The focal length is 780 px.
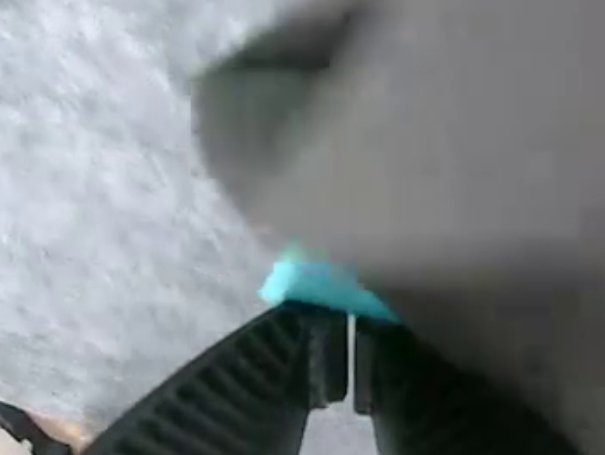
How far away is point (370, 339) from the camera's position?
0.123 meters

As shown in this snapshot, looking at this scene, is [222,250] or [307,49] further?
[222,250]

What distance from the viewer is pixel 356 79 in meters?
0.123

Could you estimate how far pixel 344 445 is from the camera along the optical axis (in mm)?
205

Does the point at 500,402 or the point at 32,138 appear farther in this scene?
the point at 32,138

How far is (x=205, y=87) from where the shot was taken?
0.446 ft

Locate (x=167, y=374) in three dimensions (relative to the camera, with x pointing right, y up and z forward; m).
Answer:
(-0.034, -0.037, 0.208)

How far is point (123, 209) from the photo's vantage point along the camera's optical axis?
167 millimetres

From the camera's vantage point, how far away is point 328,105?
0.423 ft

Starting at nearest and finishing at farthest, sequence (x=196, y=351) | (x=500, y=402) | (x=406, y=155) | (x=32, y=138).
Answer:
(x=500, y=402) < (x=406, y=155) < (x=32, y=138) < (x=196, y=351)

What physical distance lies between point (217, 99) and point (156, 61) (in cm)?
1.2

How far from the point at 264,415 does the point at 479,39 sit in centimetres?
6.0

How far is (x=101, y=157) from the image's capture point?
158 millimetres

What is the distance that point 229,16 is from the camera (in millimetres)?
124

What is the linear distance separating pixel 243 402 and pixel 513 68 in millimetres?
60

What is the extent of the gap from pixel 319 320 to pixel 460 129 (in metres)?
0.038

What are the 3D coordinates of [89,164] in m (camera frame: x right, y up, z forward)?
(-0.042, 0.013, 0.161)

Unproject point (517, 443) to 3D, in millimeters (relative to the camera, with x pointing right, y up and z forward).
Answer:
(26, -27, 95)

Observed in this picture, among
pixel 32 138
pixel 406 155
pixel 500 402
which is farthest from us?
pixel 32 138

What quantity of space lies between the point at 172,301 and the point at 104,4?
75 mm

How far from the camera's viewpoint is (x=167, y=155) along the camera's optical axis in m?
0.151

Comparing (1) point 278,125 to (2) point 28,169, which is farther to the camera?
(2) point 28,169

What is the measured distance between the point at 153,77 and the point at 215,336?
72 millimetres
